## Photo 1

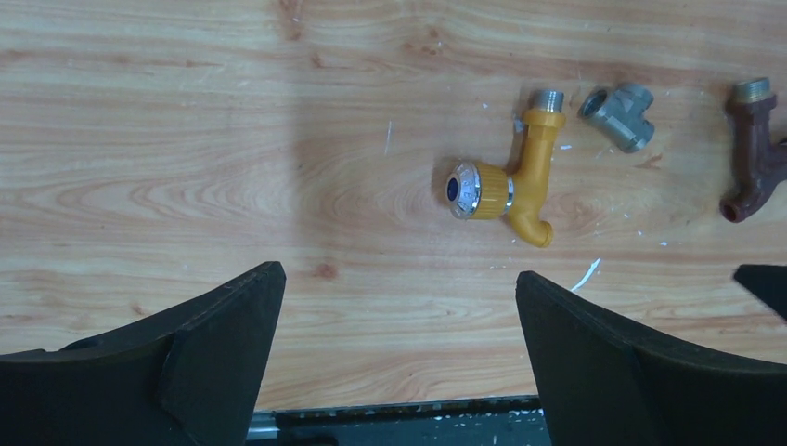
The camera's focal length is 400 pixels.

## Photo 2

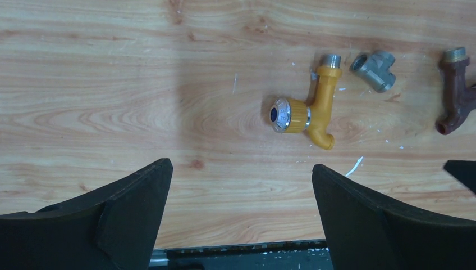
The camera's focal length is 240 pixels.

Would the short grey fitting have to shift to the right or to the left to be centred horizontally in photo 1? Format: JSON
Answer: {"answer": "left"}
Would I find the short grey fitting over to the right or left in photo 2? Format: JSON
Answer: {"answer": "right"}
